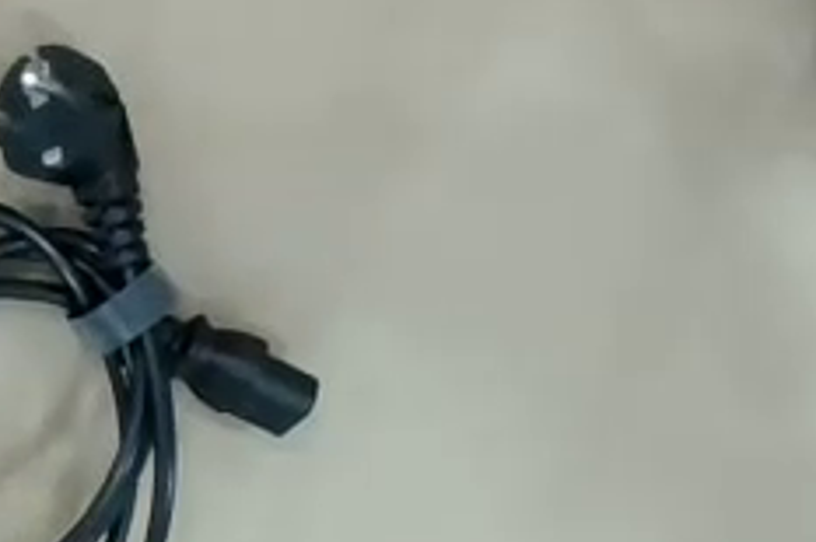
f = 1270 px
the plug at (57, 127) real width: 0.034 metres
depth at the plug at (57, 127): 0.323 metres
